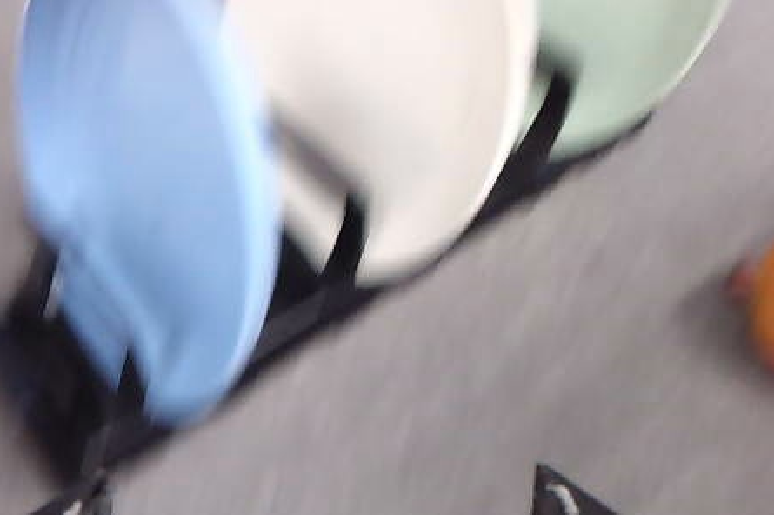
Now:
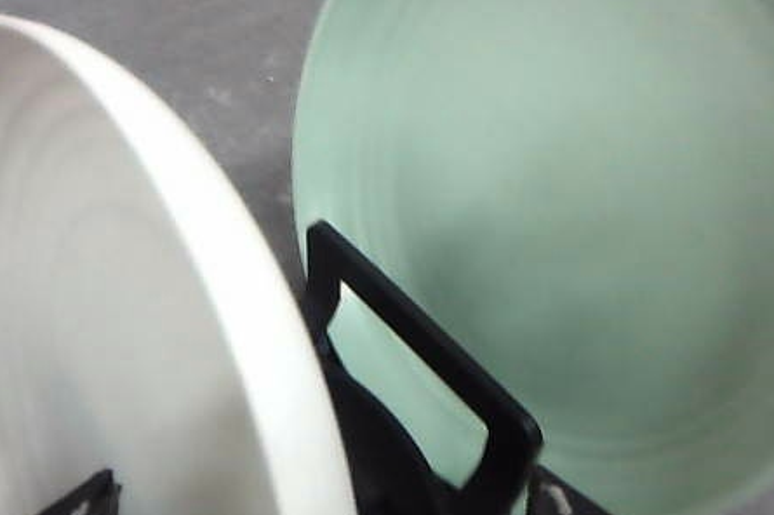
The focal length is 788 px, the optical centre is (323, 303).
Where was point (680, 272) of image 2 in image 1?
out of view
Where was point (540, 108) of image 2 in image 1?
out of view
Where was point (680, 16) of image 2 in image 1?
out of view
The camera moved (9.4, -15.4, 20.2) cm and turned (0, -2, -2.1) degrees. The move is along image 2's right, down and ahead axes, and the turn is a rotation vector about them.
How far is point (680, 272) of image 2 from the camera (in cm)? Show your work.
Same point in image 1: out of view, so can't triangulate
Depth by eye ≈ 22.5 cm
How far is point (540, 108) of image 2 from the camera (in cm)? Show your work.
Same point in image 1: out of view, so can't triangulate
Depth by eye ≈ 25.3 cm
